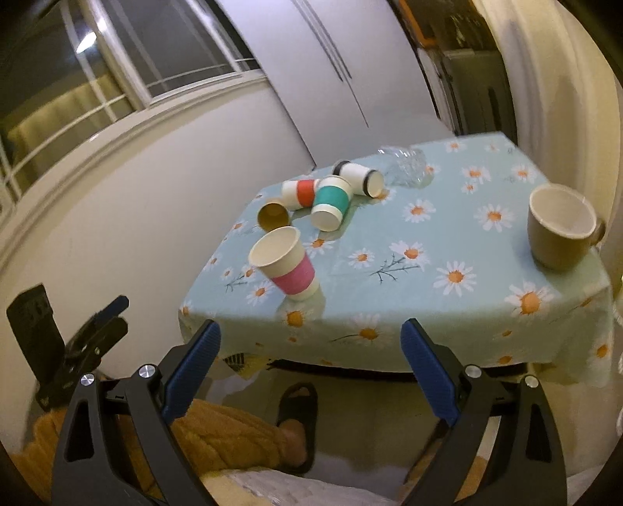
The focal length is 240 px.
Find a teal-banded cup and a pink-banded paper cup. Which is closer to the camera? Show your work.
Teal-banded cup: pixel (334, 194), depth ~ 41.9 cm
Pink-banded paper cup: pixel (280, 255), depth ~ 30.2 cm
Compare the depths: 30.2 < 41.9
Closer: pink-banded paper cup
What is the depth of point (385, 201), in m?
0.426
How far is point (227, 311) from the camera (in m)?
0.408
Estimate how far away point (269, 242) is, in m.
0.327
